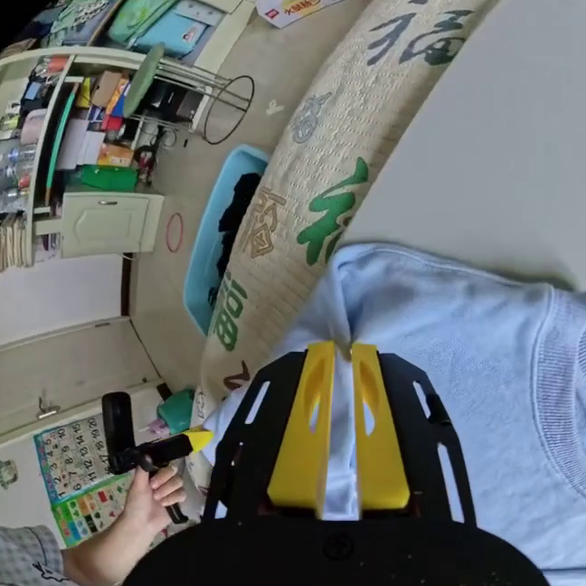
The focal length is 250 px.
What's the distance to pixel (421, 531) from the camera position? I'd say 0.032 m.
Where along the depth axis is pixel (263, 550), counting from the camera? The camera is 0.034 m from pixel (263, 550).
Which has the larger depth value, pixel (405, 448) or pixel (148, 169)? It's pixel (148, 169).
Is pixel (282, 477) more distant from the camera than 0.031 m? yes
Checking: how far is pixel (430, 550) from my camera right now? Around 0.027 m.
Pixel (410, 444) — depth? Close to 0.059 m.
